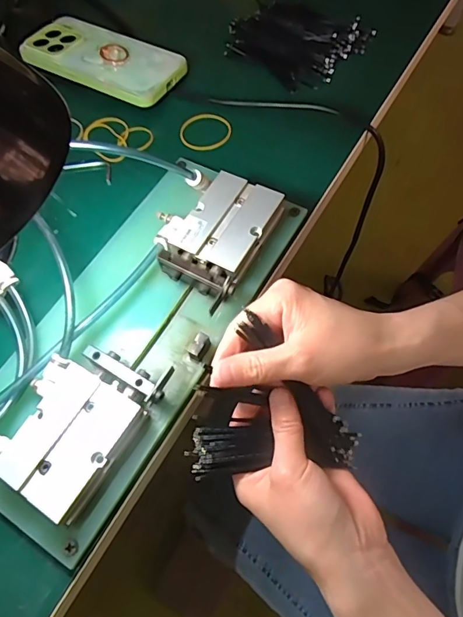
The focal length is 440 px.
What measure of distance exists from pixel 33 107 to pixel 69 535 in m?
0.222

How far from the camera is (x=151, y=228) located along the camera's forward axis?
33.5cm

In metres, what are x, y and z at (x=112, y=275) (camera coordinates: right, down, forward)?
(-0.086, -0.024, 0.321)

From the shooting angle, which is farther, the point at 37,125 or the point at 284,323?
the point at 284,323

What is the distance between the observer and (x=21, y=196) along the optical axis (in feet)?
0.598

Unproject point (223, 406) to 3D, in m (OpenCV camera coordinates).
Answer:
(-0.005, 0.064, 0.288)

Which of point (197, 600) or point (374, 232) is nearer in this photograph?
point (197, 600)

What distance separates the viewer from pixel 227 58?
440 millimetres

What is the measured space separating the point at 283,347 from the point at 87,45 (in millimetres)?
366

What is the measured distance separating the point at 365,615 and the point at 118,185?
1.131 feet

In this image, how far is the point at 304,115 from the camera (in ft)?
1.263

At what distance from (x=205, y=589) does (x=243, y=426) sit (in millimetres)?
774

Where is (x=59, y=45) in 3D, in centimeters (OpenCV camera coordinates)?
(-16.5, -25.2, 42.6)

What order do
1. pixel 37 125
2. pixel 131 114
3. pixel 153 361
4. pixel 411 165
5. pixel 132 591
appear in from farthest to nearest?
pixel 411 165 → pixel 132 591 → pixel 131 114 → pixel 153 361 → pixel 37 125

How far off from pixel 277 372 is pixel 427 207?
1313 millimetres

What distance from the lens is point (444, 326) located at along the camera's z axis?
0.873 feet

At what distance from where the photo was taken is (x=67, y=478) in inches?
9.68

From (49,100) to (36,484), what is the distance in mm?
197

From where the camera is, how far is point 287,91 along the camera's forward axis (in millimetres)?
411

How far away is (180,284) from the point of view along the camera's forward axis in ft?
1.043

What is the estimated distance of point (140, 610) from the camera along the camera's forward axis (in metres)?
0.843

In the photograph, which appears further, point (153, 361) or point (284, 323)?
point (153, 361)

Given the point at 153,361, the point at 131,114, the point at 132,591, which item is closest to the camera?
the point at 153,361
